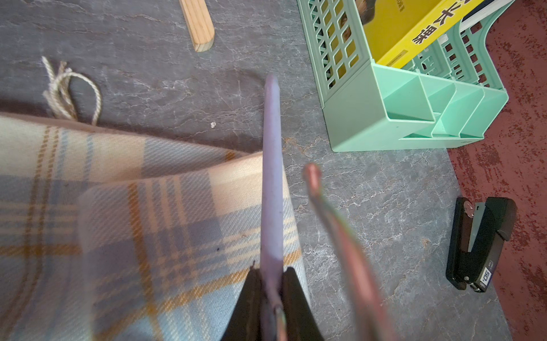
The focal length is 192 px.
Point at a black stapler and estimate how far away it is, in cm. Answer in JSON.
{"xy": [480, 245], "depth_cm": 28.6}
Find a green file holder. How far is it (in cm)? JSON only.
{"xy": [370, 118], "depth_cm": 21.2}
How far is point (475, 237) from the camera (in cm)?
29.6
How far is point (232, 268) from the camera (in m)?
0.155
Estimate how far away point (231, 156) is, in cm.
20.0
